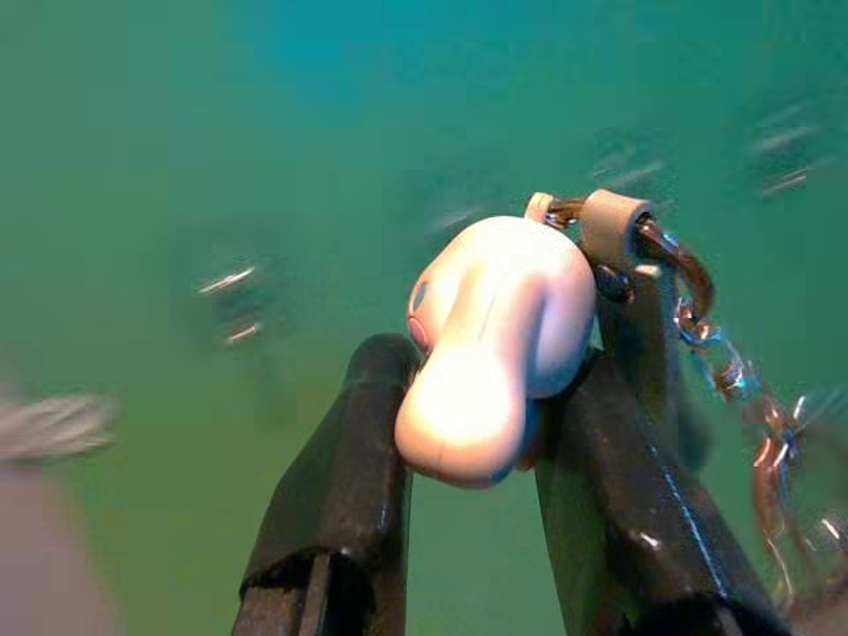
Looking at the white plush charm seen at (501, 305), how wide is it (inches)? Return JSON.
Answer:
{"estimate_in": 1.0}
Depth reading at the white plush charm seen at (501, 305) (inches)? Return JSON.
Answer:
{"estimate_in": 2.9}
